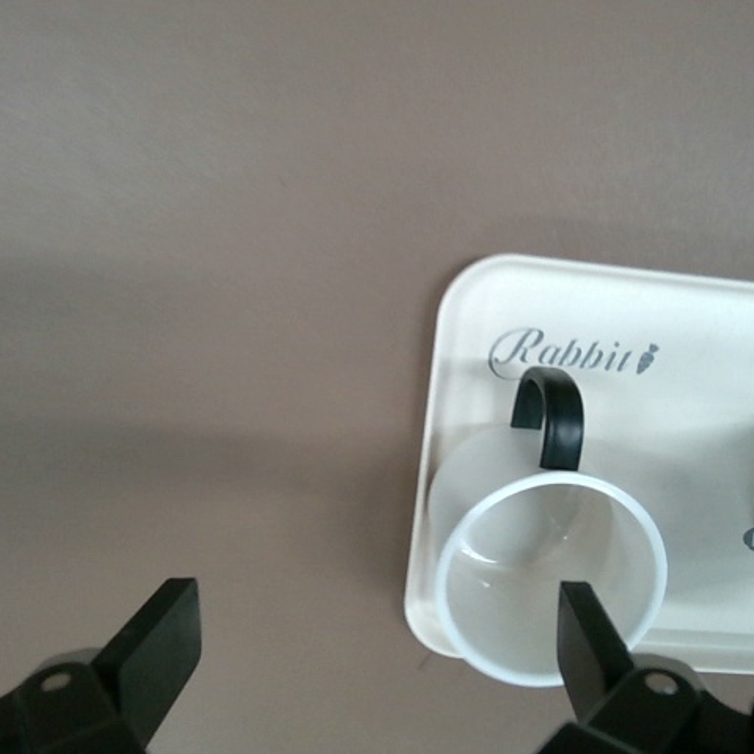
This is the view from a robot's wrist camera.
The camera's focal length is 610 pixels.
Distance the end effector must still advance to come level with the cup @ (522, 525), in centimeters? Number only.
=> 16.4
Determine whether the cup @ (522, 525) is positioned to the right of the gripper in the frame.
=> Yes
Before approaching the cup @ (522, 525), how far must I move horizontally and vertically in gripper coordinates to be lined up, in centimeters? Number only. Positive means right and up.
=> (6.7, -2.9)
